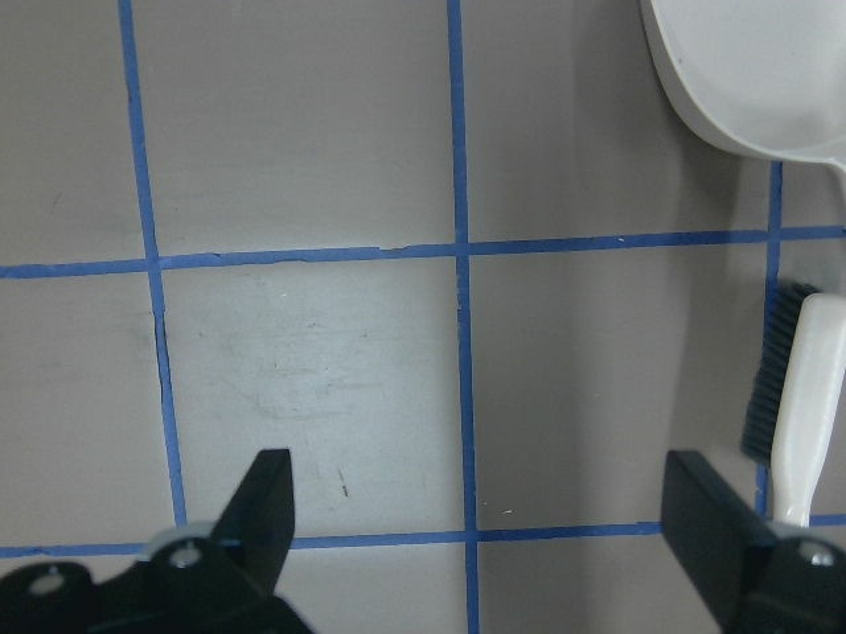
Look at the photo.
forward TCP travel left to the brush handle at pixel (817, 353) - 27.1 cm
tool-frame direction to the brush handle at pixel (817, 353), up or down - Down
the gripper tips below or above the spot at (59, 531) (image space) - Above
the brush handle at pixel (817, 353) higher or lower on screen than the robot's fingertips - Higher
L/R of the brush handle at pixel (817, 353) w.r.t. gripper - Right
